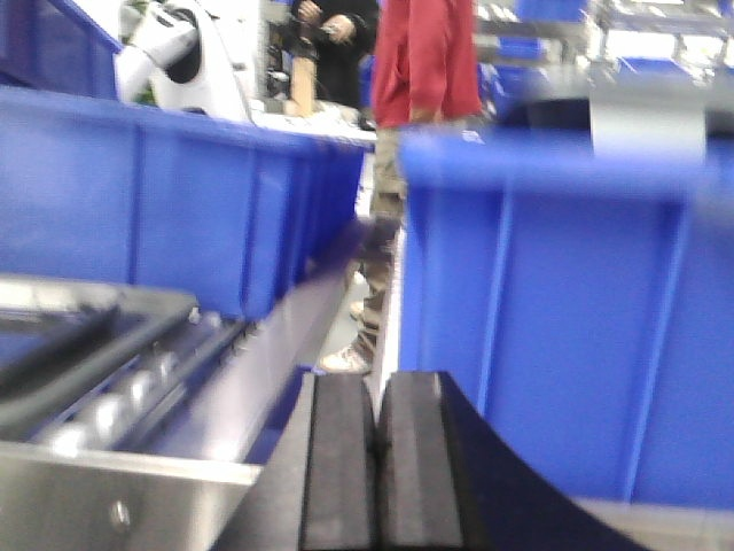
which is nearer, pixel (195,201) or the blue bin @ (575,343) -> the blue bin @ (575,343)
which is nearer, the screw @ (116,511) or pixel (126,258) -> the screw @ (116,511)
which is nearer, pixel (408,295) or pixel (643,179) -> pixel (643,179)
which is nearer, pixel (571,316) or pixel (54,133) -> pixel (571,316)
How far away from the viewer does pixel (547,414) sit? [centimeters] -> 25.5cm
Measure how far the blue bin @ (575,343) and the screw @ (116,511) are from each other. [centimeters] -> 20.4cm
